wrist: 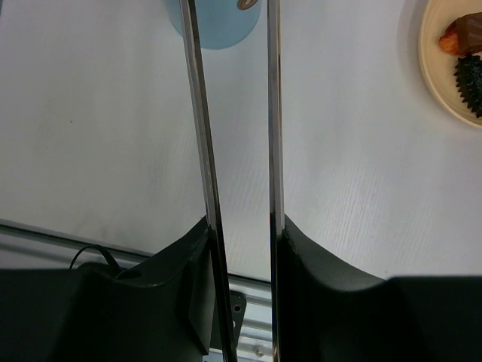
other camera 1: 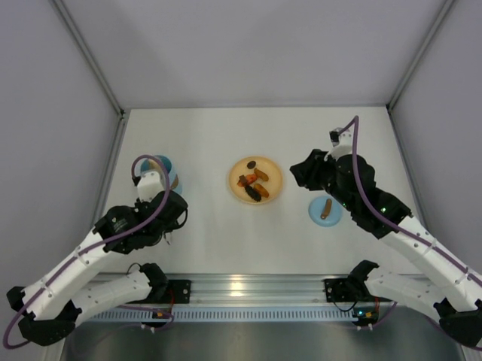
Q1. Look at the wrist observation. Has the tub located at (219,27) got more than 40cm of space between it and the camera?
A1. no

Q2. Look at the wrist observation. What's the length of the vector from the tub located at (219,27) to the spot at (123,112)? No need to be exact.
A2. 14cm

